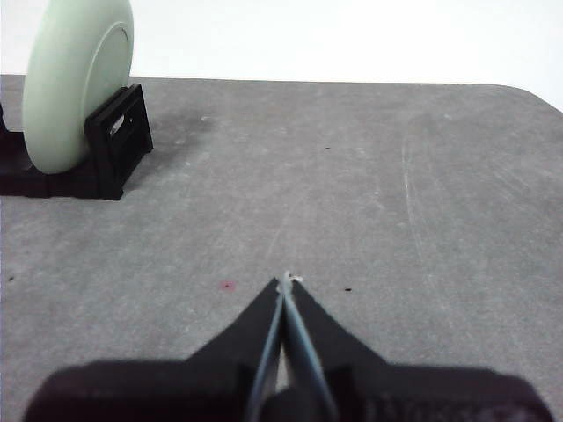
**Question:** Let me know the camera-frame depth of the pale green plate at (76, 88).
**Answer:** 316 millimetres.

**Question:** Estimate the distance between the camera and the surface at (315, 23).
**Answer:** 664 millimetres.

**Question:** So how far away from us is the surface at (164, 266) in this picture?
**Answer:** 307 millimetres.

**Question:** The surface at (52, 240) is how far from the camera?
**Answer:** 331 millimetres.

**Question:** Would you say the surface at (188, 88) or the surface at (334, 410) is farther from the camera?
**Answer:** The surface at (188, 88).

